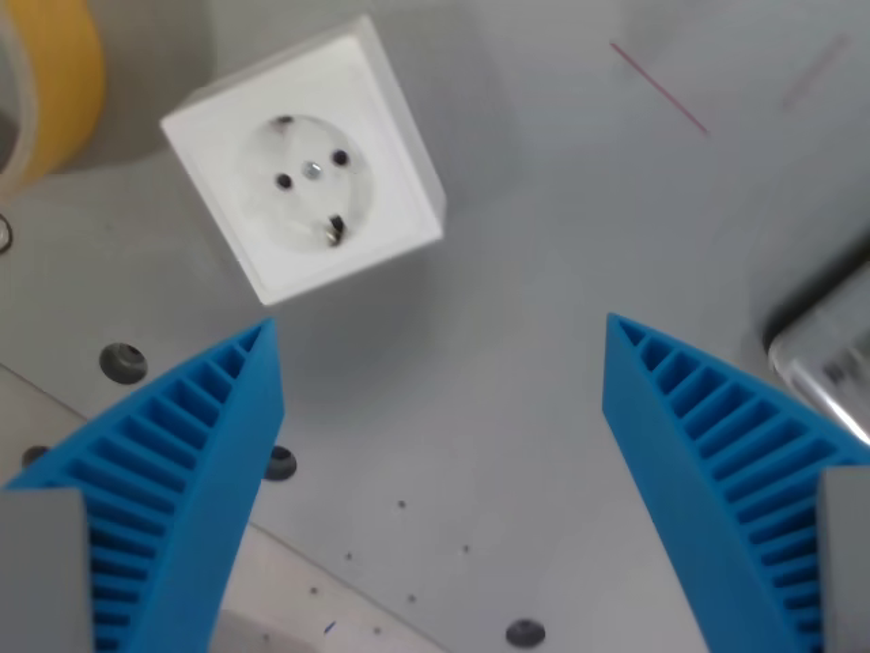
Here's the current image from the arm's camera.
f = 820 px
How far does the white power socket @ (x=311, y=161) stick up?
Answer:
5 centimetres.
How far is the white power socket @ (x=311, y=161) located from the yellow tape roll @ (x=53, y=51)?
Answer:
8 centimetres.
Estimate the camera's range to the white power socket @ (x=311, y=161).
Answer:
25 centimetres.
